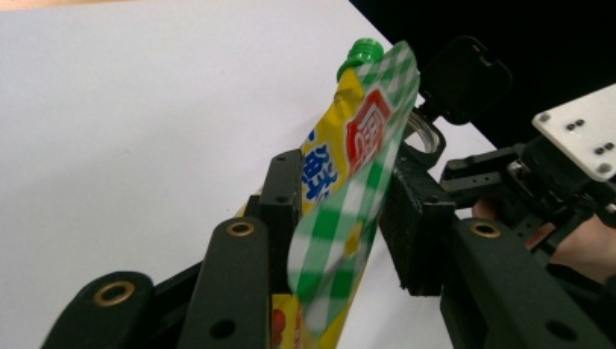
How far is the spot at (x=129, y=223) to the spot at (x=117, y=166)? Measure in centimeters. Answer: 4.9 centimeters
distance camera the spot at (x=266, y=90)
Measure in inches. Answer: 14.8 inches
